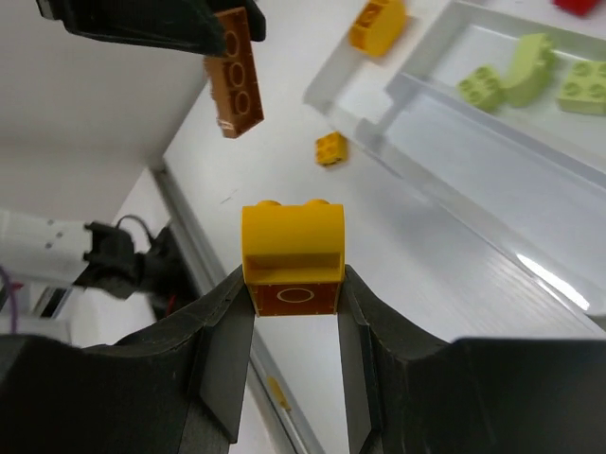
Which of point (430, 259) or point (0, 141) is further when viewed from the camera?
point (0, 141)

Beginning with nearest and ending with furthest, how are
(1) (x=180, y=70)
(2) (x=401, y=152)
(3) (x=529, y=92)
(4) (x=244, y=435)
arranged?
1. (3) (x=529, y=92)
2. (2) (x=401, y=152)
3. (4) (x=244, y=435)
4. (1) (x=180, y=70)

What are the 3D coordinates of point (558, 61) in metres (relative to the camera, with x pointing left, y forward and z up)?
(-0.203, 0.302, 0.134)

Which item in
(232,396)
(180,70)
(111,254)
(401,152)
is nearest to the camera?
(232,396)

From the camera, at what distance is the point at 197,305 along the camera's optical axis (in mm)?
98

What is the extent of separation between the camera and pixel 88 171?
2.363 feet

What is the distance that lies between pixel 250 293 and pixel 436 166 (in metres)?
0.274

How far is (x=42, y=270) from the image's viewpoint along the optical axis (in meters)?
0.438

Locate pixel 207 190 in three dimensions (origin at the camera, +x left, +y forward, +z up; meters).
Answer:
(0.170, 0.610, 0.055)

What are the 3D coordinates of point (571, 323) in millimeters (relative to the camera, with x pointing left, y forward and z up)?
(-181, 255, -69)

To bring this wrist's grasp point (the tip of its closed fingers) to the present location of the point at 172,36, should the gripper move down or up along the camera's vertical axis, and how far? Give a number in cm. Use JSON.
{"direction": "up", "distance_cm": 11.3}

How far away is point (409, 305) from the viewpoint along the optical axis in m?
0.335

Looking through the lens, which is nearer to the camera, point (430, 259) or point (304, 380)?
point (430, 259)

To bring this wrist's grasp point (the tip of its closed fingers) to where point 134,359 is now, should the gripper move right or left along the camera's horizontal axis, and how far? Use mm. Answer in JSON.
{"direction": "left", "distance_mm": 18}

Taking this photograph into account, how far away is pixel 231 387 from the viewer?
100 millimetres

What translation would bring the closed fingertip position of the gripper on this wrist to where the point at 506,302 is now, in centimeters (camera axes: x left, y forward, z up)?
(-15.6, 13.6, -4.1)

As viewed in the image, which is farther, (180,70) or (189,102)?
(189,102)

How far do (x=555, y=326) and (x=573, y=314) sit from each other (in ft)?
0.047

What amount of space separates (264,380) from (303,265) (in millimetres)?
352

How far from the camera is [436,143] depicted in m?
0.356

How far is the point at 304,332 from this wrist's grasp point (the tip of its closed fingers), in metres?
0.273

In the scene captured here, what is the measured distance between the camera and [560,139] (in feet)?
0.942

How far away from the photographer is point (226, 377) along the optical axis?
0.311 feet

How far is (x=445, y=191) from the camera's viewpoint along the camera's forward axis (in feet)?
1.106

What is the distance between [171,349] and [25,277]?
49.0cm

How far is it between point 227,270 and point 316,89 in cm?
26.9

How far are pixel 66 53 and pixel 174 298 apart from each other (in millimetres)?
432
